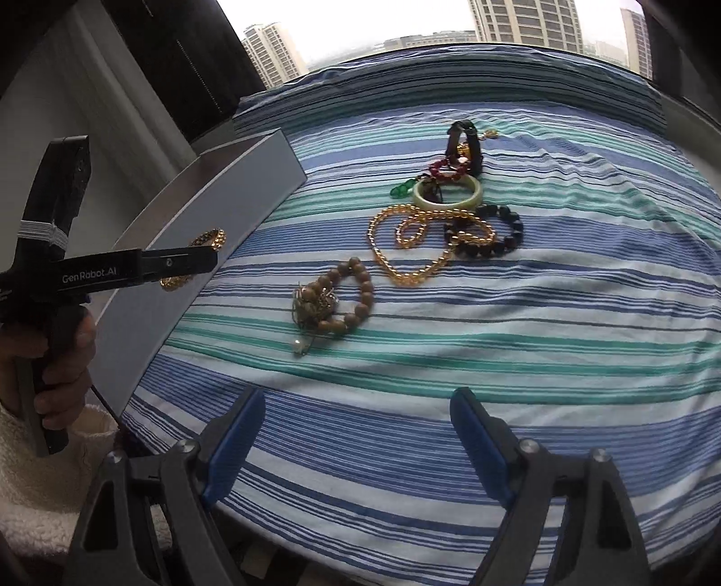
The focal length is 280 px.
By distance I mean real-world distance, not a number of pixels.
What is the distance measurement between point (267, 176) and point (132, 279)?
30.1 cm

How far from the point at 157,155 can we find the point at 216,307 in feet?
2.747

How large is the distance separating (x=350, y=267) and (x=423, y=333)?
9.9 centimetres

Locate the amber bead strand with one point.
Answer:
[406,244]

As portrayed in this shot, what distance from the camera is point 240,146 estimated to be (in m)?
0.388

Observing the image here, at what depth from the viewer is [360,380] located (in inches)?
7.85

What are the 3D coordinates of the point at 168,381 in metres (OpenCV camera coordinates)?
(-0.222, 0.083, 0.265)

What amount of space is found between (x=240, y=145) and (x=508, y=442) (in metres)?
0.519

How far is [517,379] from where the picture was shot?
160 mm

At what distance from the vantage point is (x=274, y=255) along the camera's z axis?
1.047 ft

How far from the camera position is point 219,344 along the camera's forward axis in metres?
0.268

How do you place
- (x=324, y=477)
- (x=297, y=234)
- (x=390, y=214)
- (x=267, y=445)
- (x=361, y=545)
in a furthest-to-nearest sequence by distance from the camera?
(x=297, y=234) → (x=390, y=214) → (x=267, y=445) → (x=324, y=477) → (x=361, y=545)

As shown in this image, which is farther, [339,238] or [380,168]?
[380,168]

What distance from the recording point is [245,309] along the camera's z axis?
0.932 ft

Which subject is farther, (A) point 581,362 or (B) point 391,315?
(B) point 391,315

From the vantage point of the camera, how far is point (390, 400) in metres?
0.184

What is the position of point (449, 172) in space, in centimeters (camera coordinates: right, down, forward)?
(10.9, -16.3, 28.4)

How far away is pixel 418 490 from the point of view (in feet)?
0.471
